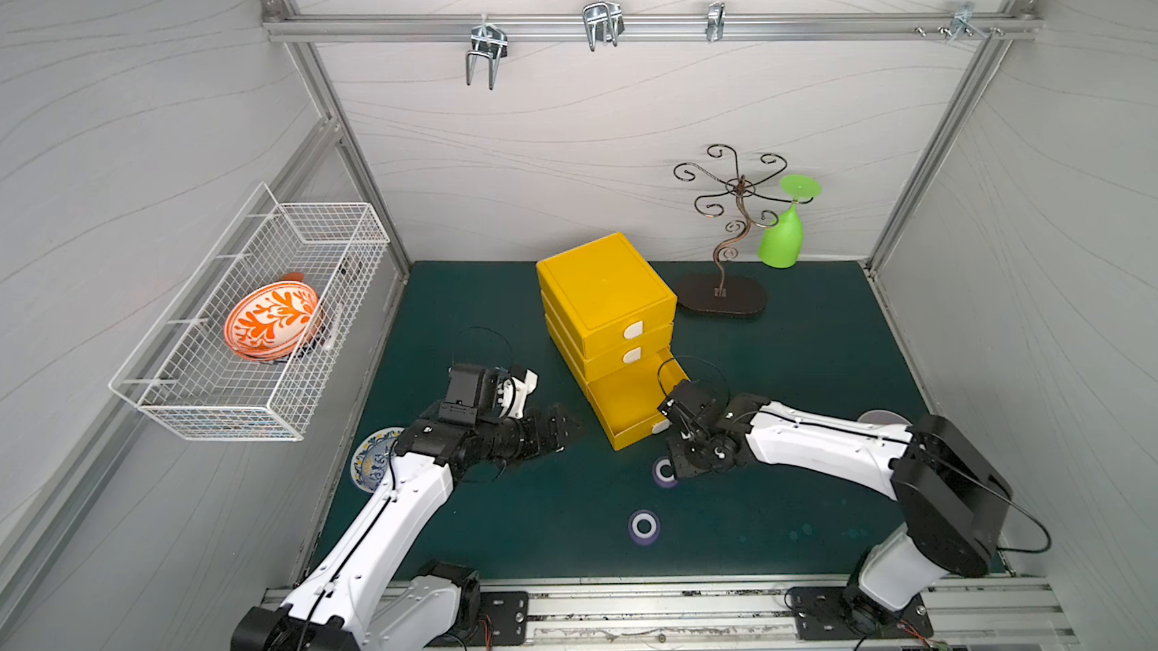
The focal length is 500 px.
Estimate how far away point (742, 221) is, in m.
0.992
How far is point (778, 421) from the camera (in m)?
0.591
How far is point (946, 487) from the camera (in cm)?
45.5
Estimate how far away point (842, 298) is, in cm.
116.2
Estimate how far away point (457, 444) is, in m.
0.566
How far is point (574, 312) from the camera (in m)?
0.860
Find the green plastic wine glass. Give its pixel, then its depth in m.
(780, 240), 0.962 m
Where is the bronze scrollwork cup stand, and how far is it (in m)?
(720, 293), 1.161 m
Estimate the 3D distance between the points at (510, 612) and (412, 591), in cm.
20.6
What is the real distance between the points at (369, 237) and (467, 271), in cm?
45.7
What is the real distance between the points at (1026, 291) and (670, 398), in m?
0.626
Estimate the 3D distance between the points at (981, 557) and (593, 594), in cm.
55.0
